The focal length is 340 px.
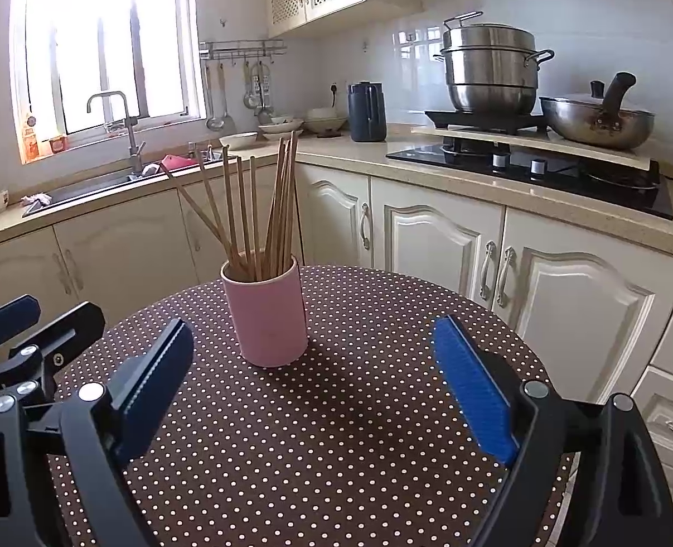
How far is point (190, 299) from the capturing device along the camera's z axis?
513 millimetres

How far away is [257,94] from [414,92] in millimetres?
807

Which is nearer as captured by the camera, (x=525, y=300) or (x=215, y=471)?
(x=215, y=471)

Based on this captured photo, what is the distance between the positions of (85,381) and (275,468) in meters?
0.271

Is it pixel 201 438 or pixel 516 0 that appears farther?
pixel 516 0

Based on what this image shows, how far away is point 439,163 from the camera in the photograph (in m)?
0.823

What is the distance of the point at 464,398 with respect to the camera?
0.319ft

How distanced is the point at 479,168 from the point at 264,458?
2.505 ft

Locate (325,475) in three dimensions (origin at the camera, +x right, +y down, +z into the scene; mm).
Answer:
(-6, 173, 256)

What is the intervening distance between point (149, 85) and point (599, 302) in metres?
1.907

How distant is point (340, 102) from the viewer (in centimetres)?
172.7

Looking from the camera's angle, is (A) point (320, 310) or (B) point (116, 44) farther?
(B) point (116, 44)

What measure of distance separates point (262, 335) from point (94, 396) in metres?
0.294

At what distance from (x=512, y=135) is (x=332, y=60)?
131.6 cm

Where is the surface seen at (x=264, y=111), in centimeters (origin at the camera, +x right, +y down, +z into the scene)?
(-37.2, -83.9, 162.4)

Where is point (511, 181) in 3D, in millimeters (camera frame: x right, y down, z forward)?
(378, -183, 650)

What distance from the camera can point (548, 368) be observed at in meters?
0.665

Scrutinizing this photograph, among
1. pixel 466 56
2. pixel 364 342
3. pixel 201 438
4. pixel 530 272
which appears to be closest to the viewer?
pixel 201 438

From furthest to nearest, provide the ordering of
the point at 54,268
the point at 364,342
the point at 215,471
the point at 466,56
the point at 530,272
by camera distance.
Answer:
1. the point at 54,268
2. the point at 466,56
3. the point at 530,272
4. the point at 364,342
5. the point at 215,471

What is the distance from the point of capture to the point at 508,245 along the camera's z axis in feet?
2.188

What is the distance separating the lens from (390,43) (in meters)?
1.322

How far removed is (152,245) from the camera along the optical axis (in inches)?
39.59

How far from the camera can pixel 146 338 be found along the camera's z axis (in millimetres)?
421
